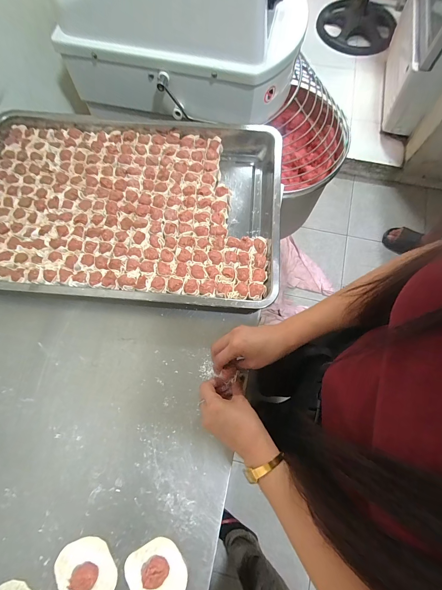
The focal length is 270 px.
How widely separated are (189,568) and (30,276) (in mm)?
532

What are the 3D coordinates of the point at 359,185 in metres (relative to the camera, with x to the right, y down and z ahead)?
(0.763, -0.596, 1.591)

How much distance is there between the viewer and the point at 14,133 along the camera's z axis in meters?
0.582

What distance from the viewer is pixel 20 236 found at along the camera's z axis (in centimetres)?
50.4

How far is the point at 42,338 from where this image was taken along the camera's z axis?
0.470 metres

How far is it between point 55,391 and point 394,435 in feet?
1.578

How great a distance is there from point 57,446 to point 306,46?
2338 millimetres

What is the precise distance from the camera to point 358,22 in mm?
1804

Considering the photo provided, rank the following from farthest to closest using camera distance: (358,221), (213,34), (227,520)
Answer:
1. (358,221)
2. (227,520)
3. (213,34)

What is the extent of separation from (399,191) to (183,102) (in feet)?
4.626

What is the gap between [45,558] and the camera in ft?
1.162

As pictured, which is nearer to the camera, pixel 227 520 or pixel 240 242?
pixel 240 242

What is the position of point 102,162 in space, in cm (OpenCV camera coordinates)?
(-24.1, -26.0, 56.5)

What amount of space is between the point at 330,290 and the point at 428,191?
800mm

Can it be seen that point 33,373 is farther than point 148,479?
Yes

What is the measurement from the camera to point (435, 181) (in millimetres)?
1516

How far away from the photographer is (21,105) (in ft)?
2.119

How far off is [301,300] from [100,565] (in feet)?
3.963

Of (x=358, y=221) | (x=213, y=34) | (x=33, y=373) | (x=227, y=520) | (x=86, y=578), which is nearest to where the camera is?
(x=86, y=578)

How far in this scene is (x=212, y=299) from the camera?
453 millimetres

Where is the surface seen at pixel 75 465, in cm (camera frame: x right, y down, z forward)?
(-23.2, 27.2, 39.8)

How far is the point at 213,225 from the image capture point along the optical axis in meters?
0.519

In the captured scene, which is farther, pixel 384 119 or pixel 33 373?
pixel 384 119
